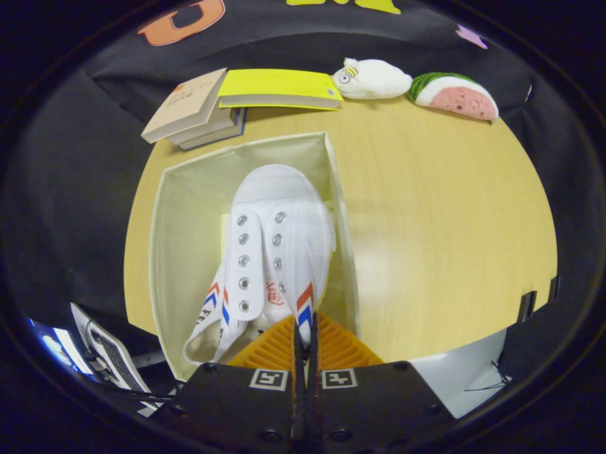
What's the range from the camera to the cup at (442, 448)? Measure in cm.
No cup in this image
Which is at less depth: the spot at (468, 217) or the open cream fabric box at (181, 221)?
The open cream fabric box at (181, 221)
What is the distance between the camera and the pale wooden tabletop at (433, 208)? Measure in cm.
23.1 cm
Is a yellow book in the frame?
Yes
